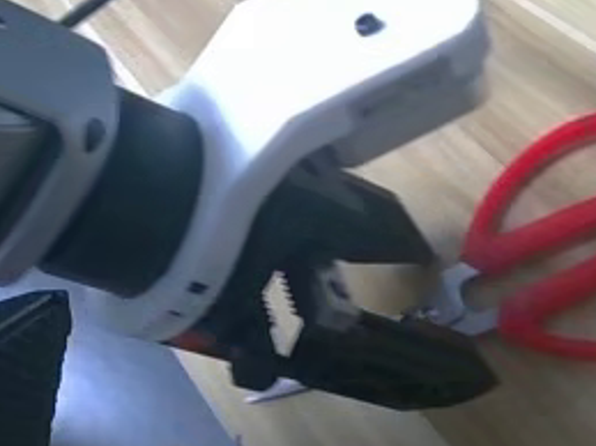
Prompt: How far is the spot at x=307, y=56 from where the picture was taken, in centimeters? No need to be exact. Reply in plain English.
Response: The spot at x=307, y=56 lies at roughly 20 centimeters from the camera.

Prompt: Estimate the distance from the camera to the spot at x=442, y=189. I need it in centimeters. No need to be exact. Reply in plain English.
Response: The distance between the lens and the spot at x=442, y=189 is 35 centimeters.

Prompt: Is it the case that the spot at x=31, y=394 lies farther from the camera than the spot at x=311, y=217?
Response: no

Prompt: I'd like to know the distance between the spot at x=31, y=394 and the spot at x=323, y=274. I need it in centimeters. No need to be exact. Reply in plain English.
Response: The distance of the spot at x=31, y=394 from the spot at x=323, y=274 is about 15 centimeters.

